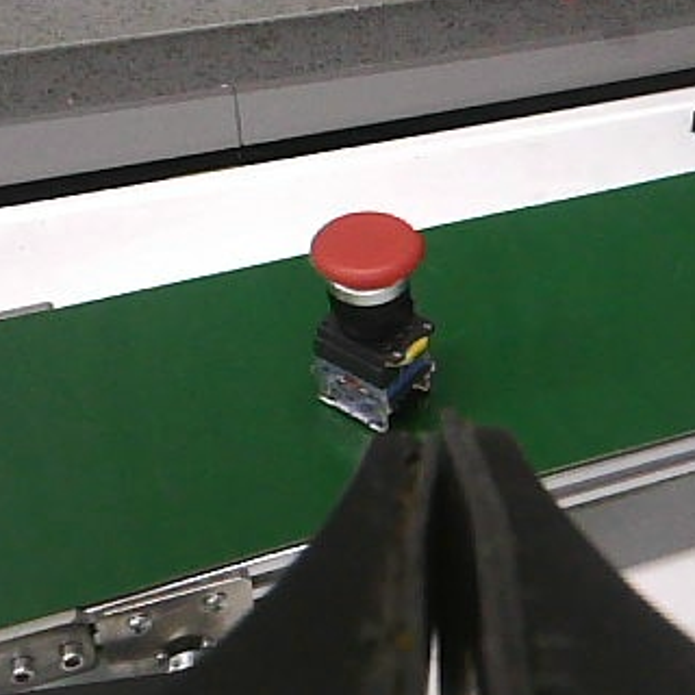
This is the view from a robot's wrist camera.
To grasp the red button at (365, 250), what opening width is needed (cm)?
roughly 3.8 cm
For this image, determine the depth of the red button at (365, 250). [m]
roughly 0.361 m
